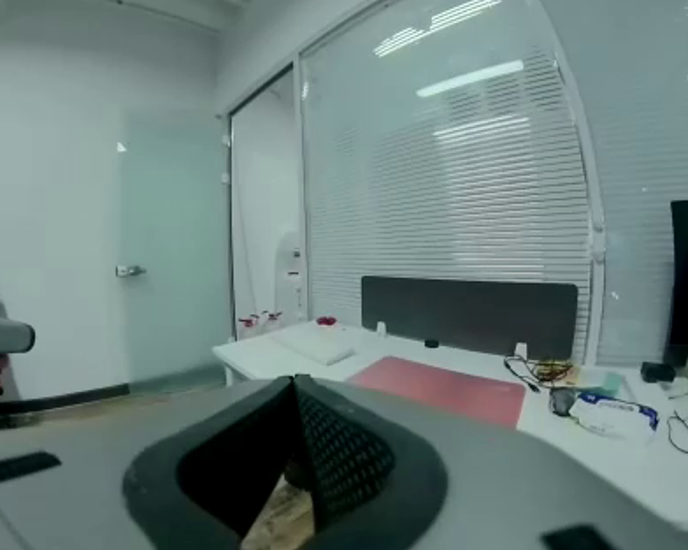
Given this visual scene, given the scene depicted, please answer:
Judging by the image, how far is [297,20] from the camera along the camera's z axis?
48.43 inches

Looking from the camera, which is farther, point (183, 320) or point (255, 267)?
point (255, 267)

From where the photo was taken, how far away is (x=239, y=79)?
163.5 cm

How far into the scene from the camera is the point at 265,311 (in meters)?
2.44

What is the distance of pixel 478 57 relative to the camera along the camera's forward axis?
771 millimetres

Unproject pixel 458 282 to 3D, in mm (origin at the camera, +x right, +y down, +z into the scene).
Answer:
(400, 29, 912)

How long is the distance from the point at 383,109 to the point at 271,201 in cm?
160.9

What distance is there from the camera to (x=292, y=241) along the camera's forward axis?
258.7 centimetres

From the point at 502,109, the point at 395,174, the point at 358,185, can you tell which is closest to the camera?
the point at 502,109

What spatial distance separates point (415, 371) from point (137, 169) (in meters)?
2.10

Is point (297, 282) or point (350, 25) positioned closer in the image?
point (350, 25)

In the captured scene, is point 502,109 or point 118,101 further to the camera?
point 118,101

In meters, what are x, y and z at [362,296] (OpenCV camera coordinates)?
(0.081, 0.093, 1.173)

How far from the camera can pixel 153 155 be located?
1.52 meters

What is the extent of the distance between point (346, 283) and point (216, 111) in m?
1.85

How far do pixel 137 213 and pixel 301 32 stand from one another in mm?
1673

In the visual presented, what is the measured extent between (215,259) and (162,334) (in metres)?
0.72

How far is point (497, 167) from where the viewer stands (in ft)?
2.70

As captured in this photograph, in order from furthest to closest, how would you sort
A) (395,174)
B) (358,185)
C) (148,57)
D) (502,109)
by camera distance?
(148,57) → (358,185) → (395,174) → (502,109)

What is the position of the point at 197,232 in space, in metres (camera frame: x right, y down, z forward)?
(-1.118, -0.310, 1.809)

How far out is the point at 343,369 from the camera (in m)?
0.81

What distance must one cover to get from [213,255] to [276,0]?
206.2 centimetres

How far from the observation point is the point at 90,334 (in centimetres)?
134.4
